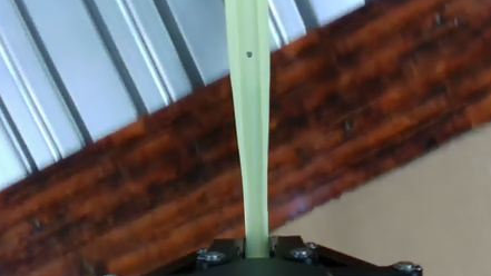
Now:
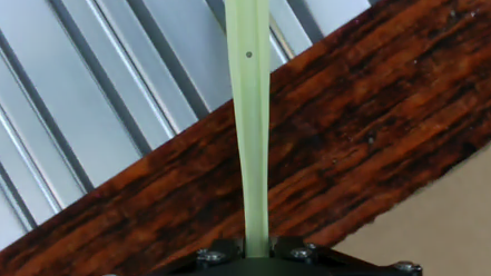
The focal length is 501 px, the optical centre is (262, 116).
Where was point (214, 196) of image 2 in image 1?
[202, 160]
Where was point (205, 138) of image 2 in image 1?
[198, 108]
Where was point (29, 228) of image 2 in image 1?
[29, 168]
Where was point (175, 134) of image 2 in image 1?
[170, 99]
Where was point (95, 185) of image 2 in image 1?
[92, 135]
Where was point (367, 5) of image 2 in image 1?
[362, 0]
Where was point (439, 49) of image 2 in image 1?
[420, 51]
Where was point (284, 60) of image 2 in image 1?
[278, 43]
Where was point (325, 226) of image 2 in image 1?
[297, 198]
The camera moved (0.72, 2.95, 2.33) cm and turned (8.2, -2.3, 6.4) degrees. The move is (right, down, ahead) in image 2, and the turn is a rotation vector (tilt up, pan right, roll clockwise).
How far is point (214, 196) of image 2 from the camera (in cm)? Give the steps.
Match in image 1: (202, 160)
Lens distortion: small
Without the rotation = (202, 160) rotated by (-8.2, 2.3, -6.4) degrees = (231, 239)
Disparity in y = 239 - 196 = 43 px
Pixels from centre = 239 - 116 = 123 px
Depth = (focal length · move down - pixels from centre · move ahead) / disparity = (501 · 2.95 - 123 · 2.33) / 43 = (1477.95 - 286.59) / 43 = 1191.36 / 43 = 27.7 cm
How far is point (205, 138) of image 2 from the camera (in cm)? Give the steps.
Match in image 1: (198, 108)
Lens distortion: small
Without the rotation = (198, 108) rotated by (-8.2, 2.3, -6.4) degrees = (221, 186)
Disparity in y = 186 - 138 = 48 px
Pixels from centre = 186 - 116 = 70 px
Depth = (focal length · move down - pixels from centre · move ahead) / disparity = (501 · 2.95 - 70 · 2.33) / 48 = (1477.95 - 163.1) / 48 = 1314.85 / 48 = 27.4 cm
